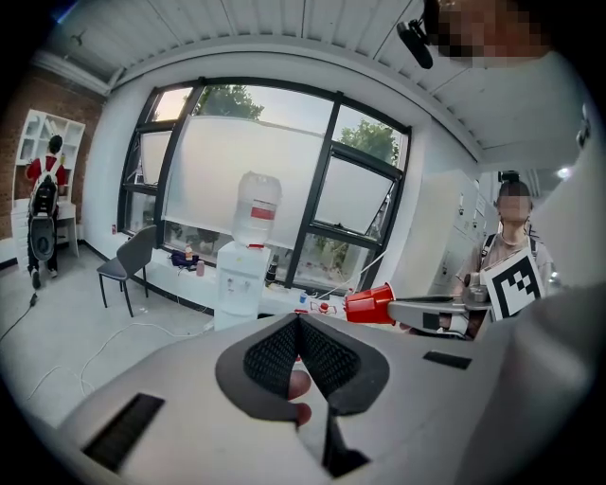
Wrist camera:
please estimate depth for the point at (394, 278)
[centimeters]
approx. 124.0 cm

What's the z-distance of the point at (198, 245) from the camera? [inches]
approx. 56.8 in

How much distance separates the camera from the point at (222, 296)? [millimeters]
approx. 832 mm

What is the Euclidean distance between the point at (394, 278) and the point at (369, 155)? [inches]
approx. 49.7 in

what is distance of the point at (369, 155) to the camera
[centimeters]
approx. 126.3 cm

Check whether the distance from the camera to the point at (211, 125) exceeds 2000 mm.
nope

